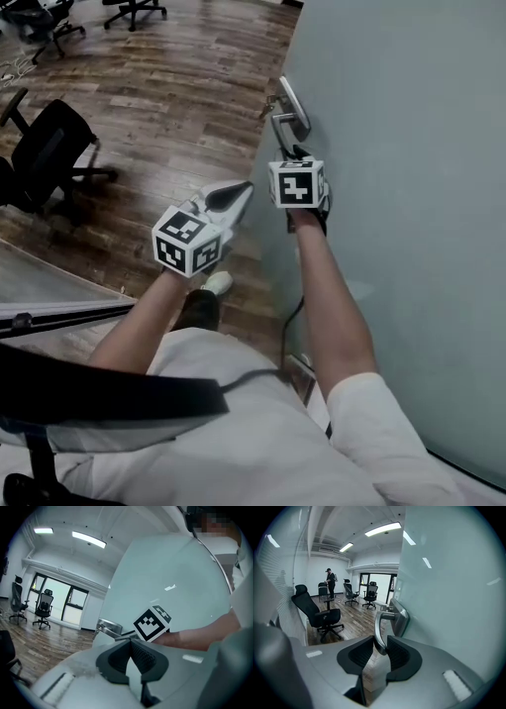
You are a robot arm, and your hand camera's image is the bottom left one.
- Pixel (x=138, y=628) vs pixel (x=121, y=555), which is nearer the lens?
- Pixel (x=138, y=628) is nearer the lens.
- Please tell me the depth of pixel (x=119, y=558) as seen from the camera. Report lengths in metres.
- It's 2.04 metres away.
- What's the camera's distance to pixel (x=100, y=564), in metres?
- 2.34 metres.
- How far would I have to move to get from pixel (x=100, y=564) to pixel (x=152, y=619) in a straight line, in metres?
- It comes to 3.35 metres.
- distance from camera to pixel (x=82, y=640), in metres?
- About 1.44 metres from the camera.
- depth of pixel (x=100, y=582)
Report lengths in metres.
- 2.44 metres or so.
